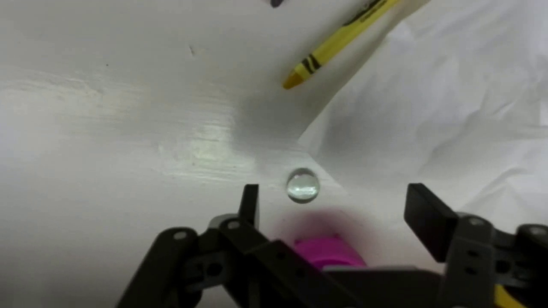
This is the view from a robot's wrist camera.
So how far away from us is the yellow crayon at 342,40 in this picture?
Options: 83 millimeters | 157 millimeters | 44 millimeters
Answer: 157 millimeters
Find which of the spot at pixel 5,253 and the pink cup at 327,250 lies farther from the camera.
Options: the pink cup at 327,250 | the spot at pixel 5,253
Answer: the spot at pixel 5,253
distance from camera to the spot at pixel 120,149?
Options: 590 millimeters | 334 millimeters | 107 millimeters | 190 millimeters
Answer: 190 millimeters
Roughly how far is the spot at pixel 6,69 from the yellow crayon at 342,40 in the actual scene?
Options: 182 millimeters | 114 millimeters | 72 millimeters
Answer: 182 millimeters
Between the pink cup at 327,250 and the spot at pixel 5,253, how far is it?
Options: 224 millimeters | 53 millimeters | 109 millimeters | 460 millimeters
Answer: 224 millimeters
What's the z-distance of the spot at pixel 168,90 from the camera?
Options: 329 millimeters | 175 millimeters | 617 millimeters | 1158 millimeters
Answer: 175 millimeters
Estimate the camera's range to the spot at pixel 6,69.
Options: 41 millimeters | 85 millimeters | 353 millimeters | 173 millimeters
Answer: 173 millimeters
How far do you reckon the spot at pixel 120,149 is from the spot at pixel 411,108?
Options: 93 millimeters | 171 millimeters
Answer: 171 millimeters
